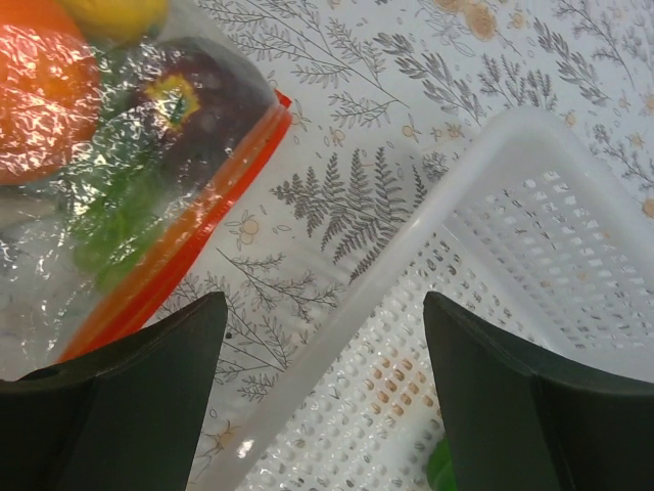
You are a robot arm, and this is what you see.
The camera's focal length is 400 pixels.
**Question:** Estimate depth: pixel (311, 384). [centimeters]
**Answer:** 16.1

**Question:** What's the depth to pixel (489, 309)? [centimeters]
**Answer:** 32.0

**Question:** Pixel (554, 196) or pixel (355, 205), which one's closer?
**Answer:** pixel (554, 196)

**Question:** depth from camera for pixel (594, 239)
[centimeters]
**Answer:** 24.4

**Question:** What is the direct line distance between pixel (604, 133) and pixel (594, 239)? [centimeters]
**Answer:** 19.5

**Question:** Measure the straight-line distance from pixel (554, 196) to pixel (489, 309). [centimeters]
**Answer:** 11.1

